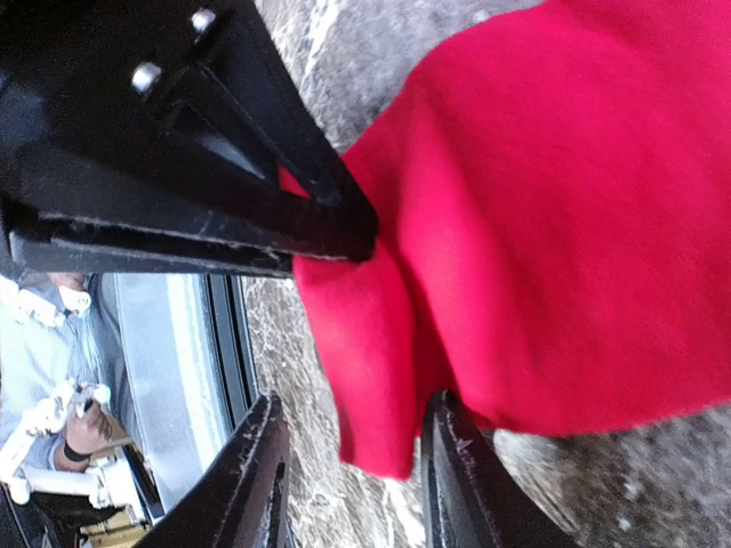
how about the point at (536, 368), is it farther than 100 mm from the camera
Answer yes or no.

No

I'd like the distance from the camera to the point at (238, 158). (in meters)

About 0.090 m.

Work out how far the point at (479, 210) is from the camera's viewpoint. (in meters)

It's about 0.071 m away.

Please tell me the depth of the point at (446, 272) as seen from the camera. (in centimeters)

That's 7.6 cm.

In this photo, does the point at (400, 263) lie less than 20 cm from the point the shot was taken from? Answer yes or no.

Yes

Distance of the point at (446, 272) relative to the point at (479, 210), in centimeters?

The distance is about 1.4 cm.

